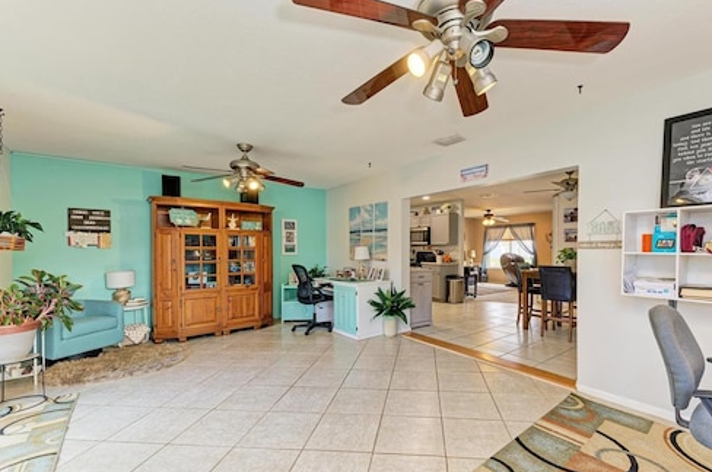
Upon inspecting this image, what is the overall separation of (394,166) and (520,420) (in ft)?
11.9

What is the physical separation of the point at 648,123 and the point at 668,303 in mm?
1411

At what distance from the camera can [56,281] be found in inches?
139

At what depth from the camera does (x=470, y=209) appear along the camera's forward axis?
9.51 meters

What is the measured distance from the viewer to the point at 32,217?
476 cm

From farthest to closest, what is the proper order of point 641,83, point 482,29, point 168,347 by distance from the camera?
1. point 168,347
2. point 641,83
3. point 482,29

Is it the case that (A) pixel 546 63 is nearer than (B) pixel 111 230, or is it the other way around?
(A) pixel 546 63

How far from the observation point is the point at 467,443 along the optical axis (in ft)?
7.01

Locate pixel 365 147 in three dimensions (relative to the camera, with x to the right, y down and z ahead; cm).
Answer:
(16, -105, 411)

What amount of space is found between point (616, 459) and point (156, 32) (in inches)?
147

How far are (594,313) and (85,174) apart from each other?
250 inches

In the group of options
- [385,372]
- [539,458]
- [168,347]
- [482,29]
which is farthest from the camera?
[168,347]

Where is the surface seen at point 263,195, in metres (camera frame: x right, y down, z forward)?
(-1.57, -0.69, 6.28)

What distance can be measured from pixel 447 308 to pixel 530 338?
8.66ft

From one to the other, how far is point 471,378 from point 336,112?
2.86 m

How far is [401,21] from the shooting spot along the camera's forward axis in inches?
54.8

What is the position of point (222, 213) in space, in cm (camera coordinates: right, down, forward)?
(-199, -33, 553)

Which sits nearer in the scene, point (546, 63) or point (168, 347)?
point (546, 63)

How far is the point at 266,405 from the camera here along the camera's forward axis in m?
2.88

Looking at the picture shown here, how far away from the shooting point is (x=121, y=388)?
3.41 metres

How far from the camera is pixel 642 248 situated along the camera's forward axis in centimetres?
238

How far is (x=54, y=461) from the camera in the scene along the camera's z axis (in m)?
2.28

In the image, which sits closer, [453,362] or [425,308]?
[453,362]
